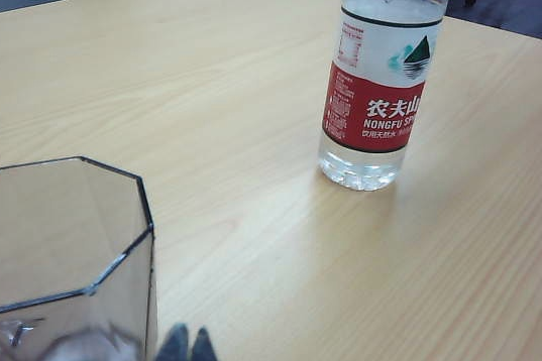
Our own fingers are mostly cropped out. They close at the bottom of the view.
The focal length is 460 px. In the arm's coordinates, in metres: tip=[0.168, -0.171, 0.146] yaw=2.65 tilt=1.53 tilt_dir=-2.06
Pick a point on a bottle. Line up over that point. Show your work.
Bottle: pixel (389, 70)
Spot straight below the gripper: below the picture
Error right in the picture ~ 0.104 m
Error up in the picture ~ 0.218 m
Picture right, in the arm's axes = (cos(yaw), sin(yaw)) = (cos(2.65), sin(2.65)) = (-0.882, 0.472)
Picture up, in the arm's axes = (-sin(yaw), cos(yaw)) = (-0.472, -0.882)
Move = error right * picture right + error up * picture up = 0.104 * (-0.882, 0.472) + 0.218 * (-0.472, -0.882) = (-0.195, -0.143) m
Goal = tip + move = (0.168, -0.171) + (-0.195, -0.143) = (-0.027, -0.314) m
Distance to move = sqrt((-0.195)**2 + (-0.143)**2) = 0.242 m
Already lined up (within 0.02 m)? 0.242 >= 0.02, so no
